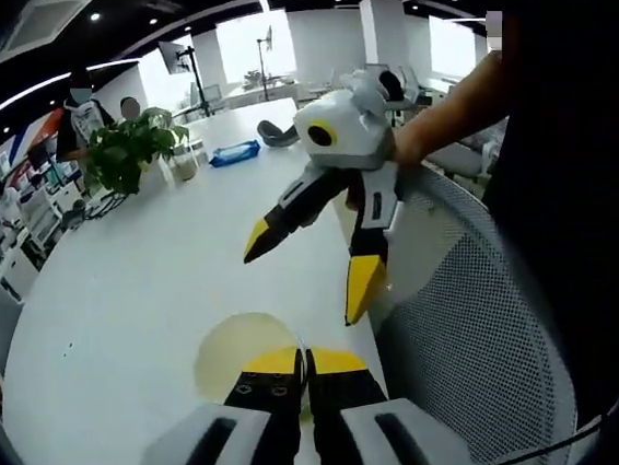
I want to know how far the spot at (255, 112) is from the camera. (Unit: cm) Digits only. 137.8
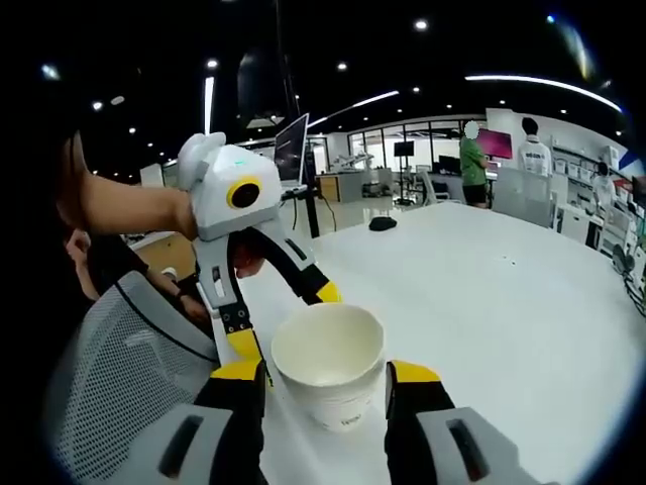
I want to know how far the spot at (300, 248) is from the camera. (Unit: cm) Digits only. 19.7
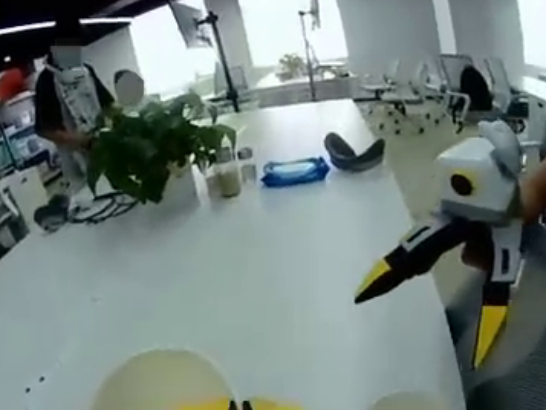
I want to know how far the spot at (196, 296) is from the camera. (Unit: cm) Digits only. 51.2
